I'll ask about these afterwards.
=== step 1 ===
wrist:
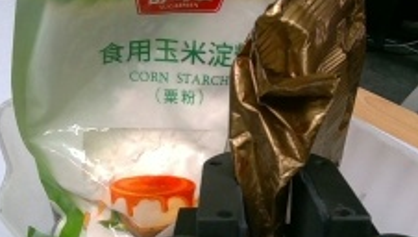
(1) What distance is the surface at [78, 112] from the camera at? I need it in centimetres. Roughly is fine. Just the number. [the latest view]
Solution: 19
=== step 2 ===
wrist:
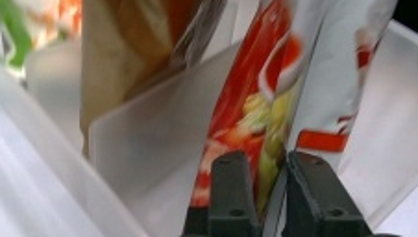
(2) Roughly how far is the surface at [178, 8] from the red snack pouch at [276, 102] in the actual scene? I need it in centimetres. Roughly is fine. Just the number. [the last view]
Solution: 6
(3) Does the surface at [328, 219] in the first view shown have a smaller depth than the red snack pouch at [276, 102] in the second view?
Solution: yes
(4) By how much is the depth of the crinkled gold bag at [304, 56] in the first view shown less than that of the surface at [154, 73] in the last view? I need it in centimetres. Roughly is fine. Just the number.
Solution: 7
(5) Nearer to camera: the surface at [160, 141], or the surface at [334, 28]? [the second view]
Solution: surface at [334, 28]
